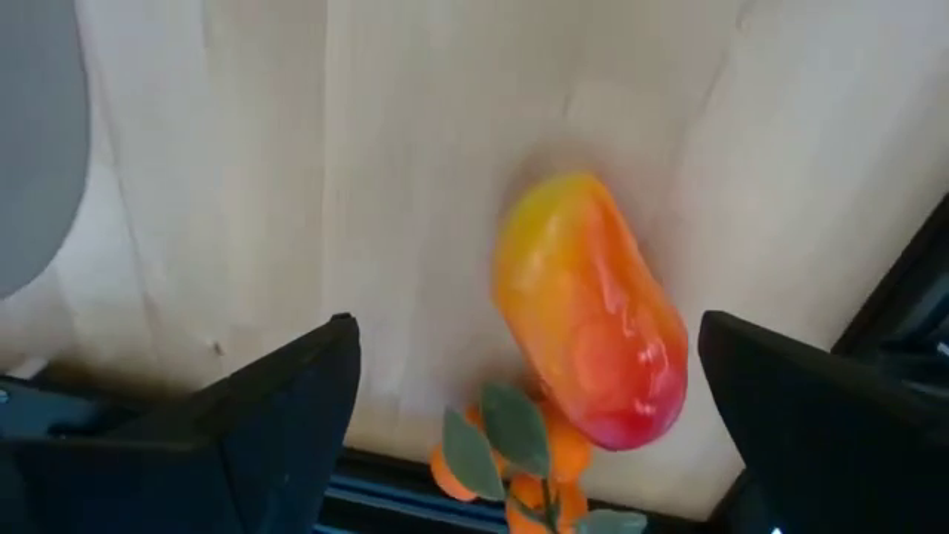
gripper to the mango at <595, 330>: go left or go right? Easy: right.
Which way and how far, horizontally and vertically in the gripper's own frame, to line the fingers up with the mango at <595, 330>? You'd move 3.3 centimetres to the right and 2.6 centimetres down.
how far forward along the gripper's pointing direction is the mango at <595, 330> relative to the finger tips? 5.6 centimetres more.
